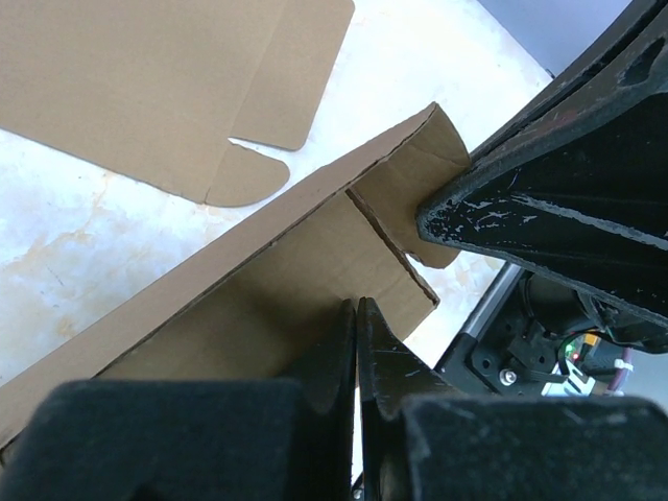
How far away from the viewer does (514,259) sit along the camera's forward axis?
129mm

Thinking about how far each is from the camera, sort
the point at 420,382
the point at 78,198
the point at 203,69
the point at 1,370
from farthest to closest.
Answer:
the point at 203,69 > the point at 78,198 > the point at 1,370 > the point at 420,382

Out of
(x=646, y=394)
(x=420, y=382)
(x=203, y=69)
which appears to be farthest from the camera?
(x=646, y=394)

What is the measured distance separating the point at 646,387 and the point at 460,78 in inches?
13.95

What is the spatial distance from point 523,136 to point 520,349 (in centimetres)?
30.7

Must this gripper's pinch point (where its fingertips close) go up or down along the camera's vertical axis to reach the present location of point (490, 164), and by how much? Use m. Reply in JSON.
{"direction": "up", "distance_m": 0.041}

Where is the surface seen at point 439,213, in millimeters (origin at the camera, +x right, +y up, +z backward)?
(31, 11, -132)

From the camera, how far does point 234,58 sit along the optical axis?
37.5 cm

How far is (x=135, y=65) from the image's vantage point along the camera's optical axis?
1.144 ft

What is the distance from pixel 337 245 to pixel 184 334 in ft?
0.172

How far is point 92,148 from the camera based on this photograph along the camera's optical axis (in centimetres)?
32.2

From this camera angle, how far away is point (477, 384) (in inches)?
14.16

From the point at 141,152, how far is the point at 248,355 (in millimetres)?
252

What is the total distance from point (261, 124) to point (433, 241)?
261 mm

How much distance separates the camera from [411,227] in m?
0.148

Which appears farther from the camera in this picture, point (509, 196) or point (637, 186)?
point (509, 196)

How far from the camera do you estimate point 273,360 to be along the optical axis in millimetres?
135

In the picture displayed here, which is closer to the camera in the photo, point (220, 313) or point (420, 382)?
point (420, 382)

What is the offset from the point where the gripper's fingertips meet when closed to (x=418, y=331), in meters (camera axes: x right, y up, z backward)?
(0.059, -0.046, -0.212)

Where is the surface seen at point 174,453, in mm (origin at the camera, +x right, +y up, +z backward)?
(-11, -14, -31)

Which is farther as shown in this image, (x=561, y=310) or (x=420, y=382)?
(x=561, y=310)

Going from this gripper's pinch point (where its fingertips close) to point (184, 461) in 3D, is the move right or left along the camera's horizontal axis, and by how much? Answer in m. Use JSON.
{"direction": "left", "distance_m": 0.019}

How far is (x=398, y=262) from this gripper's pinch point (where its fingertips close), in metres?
0.021

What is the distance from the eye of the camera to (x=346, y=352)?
9.9cm

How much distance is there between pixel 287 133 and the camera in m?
0.371

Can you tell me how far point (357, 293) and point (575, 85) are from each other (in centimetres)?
8.6

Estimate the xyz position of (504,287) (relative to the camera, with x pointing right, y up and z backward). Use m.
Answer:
(0.152, -0.033, -0.393)
